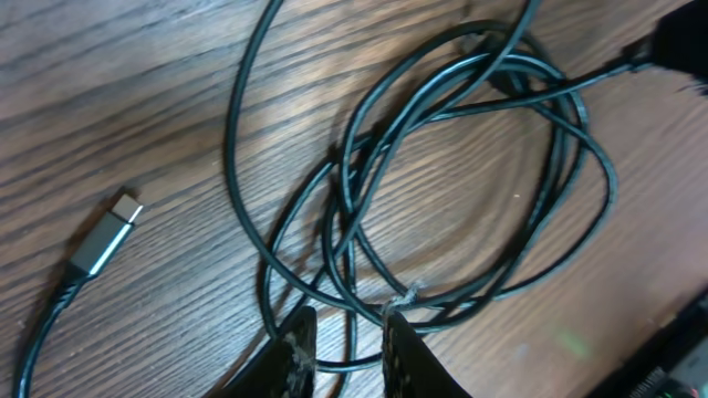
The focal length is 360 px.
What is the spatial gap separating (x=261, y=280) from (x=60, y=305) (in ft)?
0.228

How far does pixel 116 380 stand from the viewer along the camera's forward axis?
142 mm

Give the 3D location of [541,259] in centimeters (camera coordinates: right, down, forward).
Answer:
(12.1, 3.9, 23.3)

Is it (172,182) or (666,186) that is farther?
(666,186)

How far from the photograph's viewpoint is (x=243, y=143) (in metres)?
0.139

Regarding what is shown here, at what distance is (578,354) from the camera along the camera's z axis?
0.933 ft

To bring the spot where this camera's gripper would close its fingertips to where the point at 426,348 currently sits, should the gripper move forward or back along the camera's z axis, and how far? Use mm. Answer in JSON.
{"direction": "back", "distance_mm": 24}

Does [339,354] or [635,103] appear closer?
[339,354]

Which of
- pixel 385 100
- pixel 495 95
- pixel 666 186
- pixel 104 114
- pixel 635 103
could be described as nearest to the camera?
pixel 104 114

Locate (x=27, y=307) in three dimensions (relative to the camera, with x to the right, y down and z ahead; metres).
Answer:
(-0.114, 0.037, 0.123)

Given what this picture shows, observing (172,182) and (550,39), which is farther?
(550,39)

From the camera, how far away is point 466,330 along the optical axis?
22.0 cm

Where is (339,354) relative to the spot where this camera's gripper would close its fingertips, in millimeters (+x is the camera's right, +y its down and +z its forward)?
(-7, 46, 90)

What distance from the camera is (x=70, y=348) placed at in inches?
5.21

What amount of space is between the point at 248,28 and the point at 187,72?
27 millimetres

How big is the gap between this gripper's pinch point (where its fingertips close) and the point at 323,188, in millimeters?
74

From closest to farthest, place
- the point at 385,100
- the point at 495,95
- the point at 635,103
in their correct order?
the point at 385,100
the point at 495,95
the point at 635,103

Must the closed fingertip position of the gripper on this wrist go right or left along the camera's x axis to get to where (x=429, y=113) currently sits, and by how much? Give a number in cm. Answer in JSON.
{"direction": "right", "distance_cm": 3.4}

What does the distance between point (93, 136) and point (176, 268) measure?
0.181ft

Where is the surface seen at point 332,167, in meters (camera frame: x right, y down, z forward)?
(-0.010, -0.014, 0.155)

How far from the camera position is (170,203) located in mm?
134

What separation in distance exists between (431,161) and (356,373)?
11.9 cm

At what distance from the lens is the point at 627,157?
0.242 meters

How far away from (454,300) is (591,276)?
135 millimetres

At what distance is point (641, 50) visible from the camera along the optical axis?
0.125 meters

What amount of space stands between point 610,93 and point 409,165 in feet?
0.480

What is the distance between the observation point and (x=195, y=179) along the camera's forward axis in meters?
0.135
